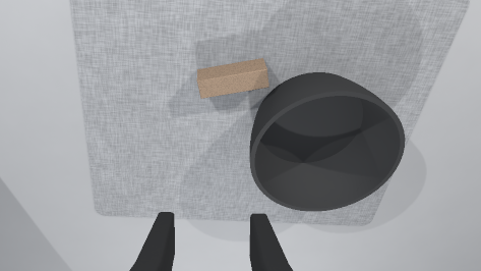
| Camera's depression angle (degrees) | 53 deg |
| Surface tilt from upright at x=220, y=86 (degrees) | 90 deg |
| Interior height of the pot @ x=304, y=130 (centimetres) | 6.5 centimeters |
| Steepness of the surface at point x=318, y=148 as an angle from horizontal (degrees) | 0 deg |
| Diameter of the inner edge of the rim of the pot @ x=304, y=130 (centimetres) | 15.1 centimeters |
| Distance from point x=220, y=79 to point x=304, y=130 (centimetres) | 13.9 centimeters |
